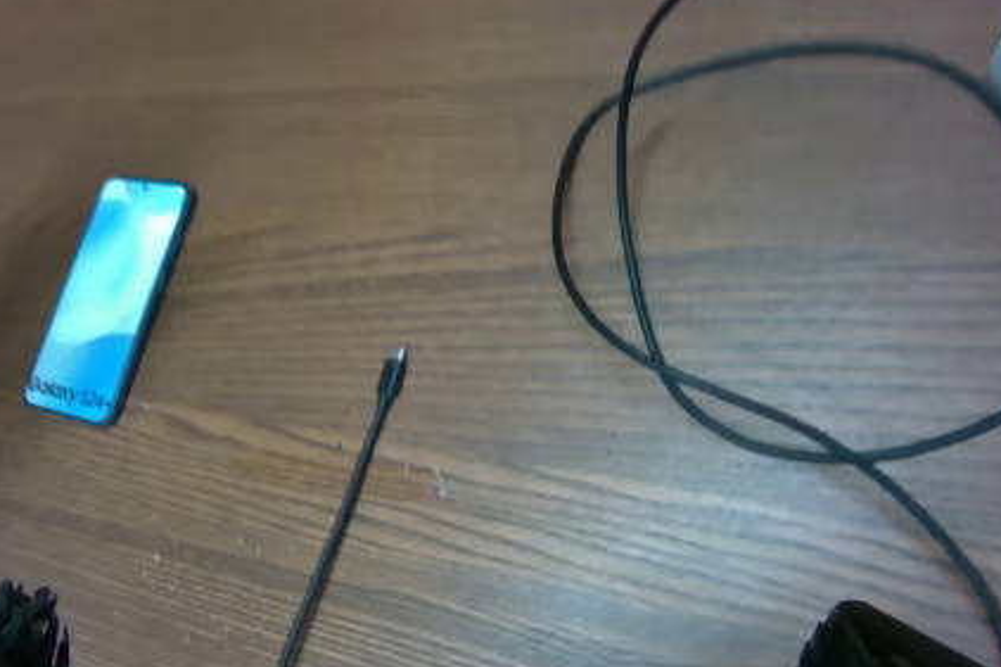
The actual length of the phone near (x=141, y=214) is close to 158 mm.
